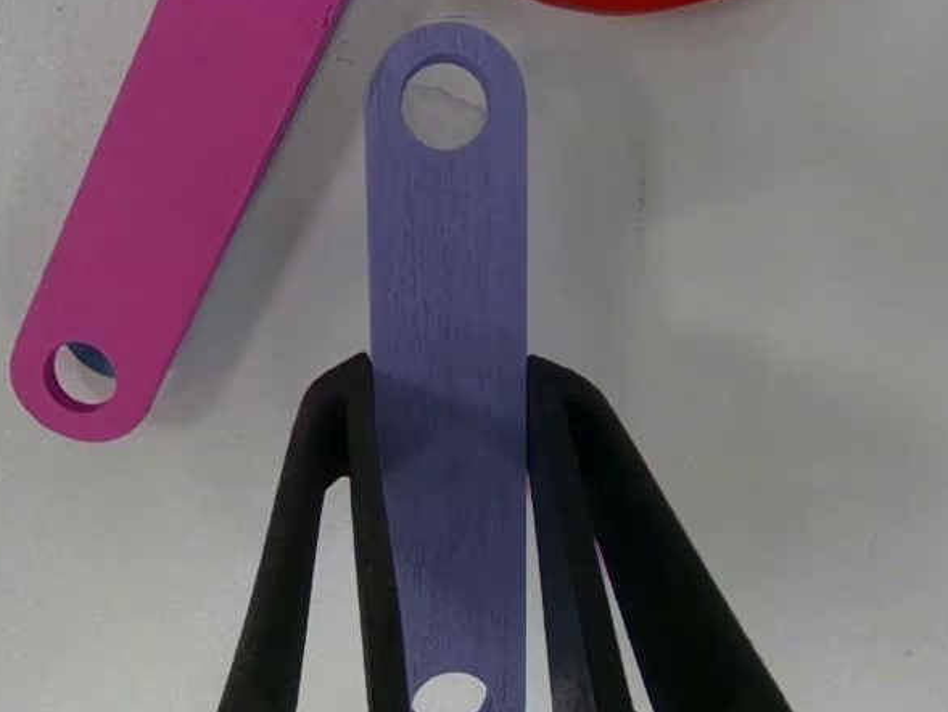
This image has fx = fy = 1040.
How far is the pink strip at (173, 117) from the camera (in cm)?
13.1
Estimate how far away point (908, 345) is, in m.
0.143
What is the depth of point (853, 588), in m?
0.155
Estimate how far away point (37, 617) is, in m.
0.163
